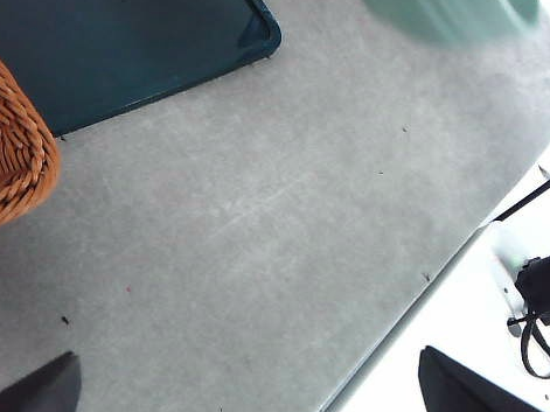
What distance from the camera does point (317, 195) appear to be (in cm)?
45.8

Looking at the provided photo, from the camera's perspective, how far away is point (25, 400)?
93 millimetres

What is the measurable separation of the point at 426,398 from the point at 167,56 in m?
0.369

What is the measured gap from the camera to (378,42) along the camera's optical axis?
604 millimetres

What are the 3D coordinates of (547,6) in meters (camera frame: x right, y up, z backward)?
(0.444, 0.325, -0.911)

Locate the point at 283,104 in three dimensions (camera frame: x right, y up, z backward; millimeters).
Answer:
(7, 91, -481)

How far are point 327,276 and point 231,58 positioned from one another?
20.3 cm

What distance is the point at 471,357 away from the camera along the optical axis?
47.8cm

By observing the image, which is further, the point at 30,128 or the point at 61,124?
the point at 61,124

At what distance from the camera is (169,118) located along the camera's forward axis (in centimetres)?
40.5

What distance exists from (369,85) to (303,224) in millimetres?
203

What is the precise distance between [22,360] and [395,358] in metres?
0.281

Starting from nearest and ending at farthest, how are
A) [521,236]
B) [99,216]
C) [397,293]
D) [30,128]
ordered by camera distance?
1. [30,128]
2. [99,216]
3. [397,293]
4. [521,236]

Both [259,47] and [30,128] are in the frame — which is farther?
[259,47]

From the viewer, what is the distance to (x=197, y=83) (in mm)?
433

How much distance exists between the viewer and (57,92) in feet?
1.177

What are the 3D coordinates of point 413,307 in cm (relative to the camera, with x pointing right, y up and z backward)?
(12.2, -9.0, -46.8)

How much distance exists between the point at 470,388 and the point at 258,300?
290mm

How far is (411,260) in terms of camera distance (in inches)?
19.21

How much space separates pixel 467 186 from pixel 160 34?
1.165 ft

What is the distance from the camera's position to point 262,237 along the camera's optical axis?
40.7 centimetres

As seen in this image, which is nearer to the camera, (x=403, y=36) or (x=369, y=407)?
(x=369, y=407)

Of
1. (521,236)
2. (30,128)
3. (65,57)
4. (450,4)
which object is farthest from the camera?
(450,4)
